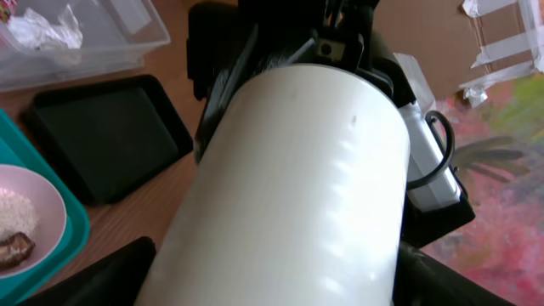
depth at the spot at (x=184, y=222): 0.068 m.
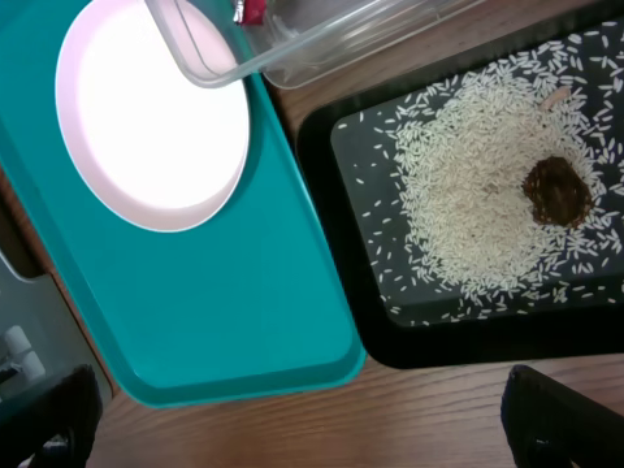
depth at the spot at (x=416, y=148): 0.281 m.
